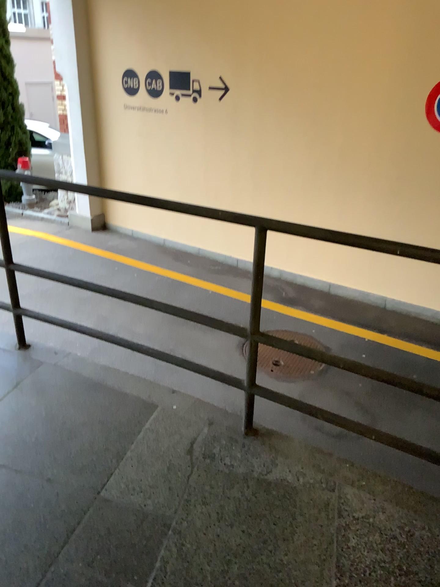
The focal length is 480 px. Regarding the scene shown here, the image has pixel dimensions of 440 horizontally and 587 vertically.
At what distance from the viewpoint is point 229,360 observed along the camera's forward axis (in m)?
4.22

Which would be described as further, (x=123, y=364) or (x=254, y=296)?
(x=123, y=364)

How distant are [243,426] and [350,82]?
3856 millimetres

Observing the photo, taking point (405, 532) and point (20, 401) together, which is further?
point (20, 401)

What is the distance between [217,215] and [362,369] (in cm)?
75

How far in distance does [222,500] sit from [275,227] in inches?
38.5

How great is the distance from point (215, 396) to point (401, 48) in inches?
135

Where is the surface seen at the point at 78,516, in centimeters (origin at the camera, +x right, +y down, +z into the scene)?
(-48, 78, 165)

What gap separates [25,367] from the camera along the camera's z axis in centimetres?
245

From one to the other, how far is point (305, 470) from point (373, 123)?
3771mm

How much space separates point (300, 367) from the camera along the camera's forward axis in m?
4.16

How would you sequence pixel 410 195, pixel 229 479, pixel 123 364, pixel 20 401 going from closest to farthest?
pixel 229 479
pixel 20 401
pixel 123 364
pixel 410 195

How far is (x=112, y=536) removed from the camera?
1.58 m

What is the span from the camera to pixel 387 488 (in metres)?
1.82

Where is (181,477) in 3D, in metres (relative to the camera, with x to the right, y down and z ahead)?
(-0.14, 0.71, 1.82)

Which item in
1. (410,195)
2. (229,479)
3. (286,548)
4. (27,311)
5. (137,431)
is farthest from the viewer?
(410,195)

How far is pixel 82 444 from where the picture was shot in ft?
6.41

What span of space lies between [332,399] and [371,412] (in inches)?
12.2

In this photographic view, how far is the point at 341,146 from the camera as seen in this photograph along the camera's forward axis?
495cm

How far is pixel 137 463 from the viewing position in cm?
187

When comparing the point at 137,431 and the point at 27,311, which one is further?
the point at 27,311

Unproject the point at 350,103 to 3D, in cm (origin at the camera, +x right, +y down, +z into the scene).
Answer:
(129, -180, 476)

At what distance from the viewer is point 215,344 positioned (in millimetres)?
4445
